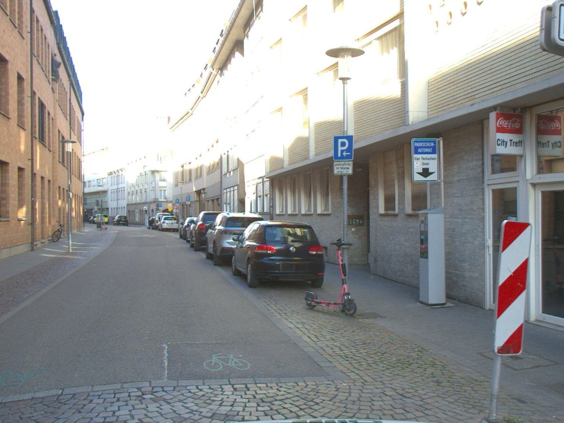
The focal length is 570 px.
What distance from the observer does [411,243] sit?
41.7 feet

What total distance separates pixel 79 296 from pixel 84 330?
3.82 meters

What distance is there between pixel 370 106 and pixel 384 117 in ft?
2.55

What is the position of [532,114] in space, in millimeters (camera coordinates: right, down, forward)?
(3754, -1382, 8363)

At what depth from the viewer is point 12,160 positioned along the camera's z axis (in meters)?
22.8

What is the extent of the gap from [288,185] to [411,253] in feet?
36.3

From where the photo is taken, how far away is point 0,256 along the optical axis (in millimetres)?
20889

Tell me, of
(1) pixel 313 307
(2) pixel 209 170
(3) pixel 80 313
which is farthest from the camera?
(2) pixel 209 170

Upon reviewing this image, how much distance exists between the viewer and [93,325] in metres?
8.39

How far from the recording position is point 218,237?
17775 mm

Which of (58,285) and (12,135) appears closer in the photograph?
(58,285)

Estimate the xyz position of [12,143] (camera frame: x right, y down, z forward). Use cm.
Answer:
(-1054, -253, 2276)

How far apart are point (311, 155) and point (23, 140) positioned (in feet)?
45.3

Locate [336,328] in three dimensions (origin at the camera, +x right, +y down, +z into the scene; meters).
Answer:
(0.78, 1.61, 8.19)

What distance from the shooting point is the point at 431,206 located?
11467mm

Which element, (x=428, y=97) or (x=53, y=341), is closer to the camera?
(x=53, y=341)

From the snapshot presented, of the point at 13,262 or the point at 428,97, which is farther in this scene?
the point at 13,262

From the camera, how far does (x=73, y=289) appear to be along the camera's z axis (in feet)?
42.2

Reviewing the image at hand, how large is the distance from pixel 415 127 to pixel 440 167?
98cm

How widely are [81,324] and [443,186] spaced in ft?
21.2

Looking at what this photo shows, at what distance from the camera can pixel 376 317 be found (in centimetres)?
942

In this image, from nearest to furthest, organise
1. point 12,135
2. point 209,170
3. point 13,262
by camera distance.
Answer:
point 13,262 < point 12,135 < point 209,170

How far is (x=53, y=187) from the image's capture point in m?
34.4
